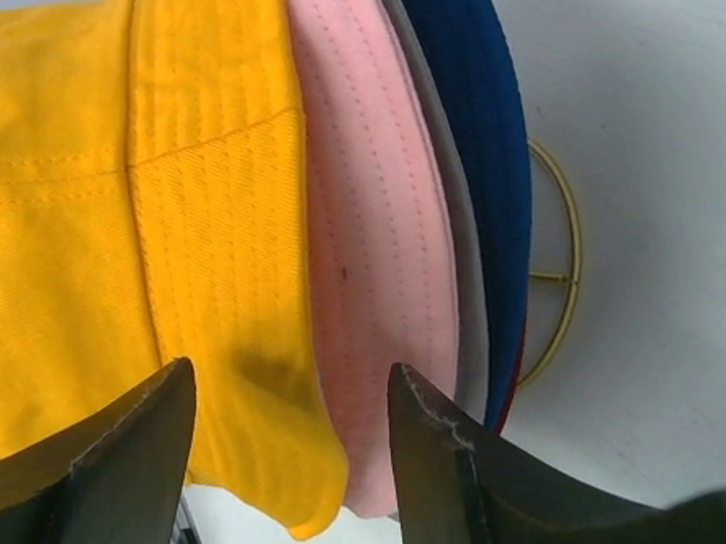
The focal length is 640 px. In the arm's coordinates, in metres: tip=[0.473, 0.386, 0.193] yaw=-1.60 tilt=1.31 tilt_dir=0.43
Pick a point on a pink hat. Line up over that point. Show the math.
Pink hat: pixel (385, 298)
Spot straight below the gripper: (688, 388)
Offset right in the picture: about -0.001 m
Offset up in the picture: about 0.021 m
Picture right, in the arm's axes = (cos(yaw), sin(yaw)) = (cos(-1.60), sin(-1.60)) = (-0.029, -1.000)
Picture up, in the arm's axes = (-sin(yaw), cos(yaw)) = (1.000, -0.029)
Move = offset right * picture right + offset up * picture up = -0.001 * (-0.029, -1.000) + 0.021 * (1.000, -0.029) = (0.021, 0.000) m
Target = tip + move = (0.473, 0.386) + (0.021, 0.000) = (0.494, 0.386) m
Length of the move = sqrt(0.021^2 + 0.000^2) = 0.021 m
Lined up before the move (within 0.02 m)? 0.021 >= 0.02, so no
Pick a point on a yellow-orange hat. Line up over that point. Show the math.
Yellow-orange hat: pixel (58, 200)
Spot straight below the gripper: (688, 388)
Offset right in the picture: about -0.042 m
Offset up in the picture: about 0.046 m
Picture right, in the arm's axes = (cos(yaw), sin(yaw)) = (cos(-1.60), sin(-1.60)) = (-0.029, -1.000)
Picture up, in the arm's axes = (-sin(yaw), cos(yaw)) = (1.000, -0.029)
Move = offset right * picture right + offset up * picture up = -0.042 * (-0.029, -1.000) + 0.046 * (1.000, -0.029) = (0.047, 0.041) m
Target = tip + move = (0.473, 0.386) + (0.047, 0.041) = (0.520, 0.427) m
Length of the move = sqrt(0.047^2 + 0.041^2) = 0.062 m
Lined up before the move (within 0.02 m)? 0.062 >= 0.02, so no
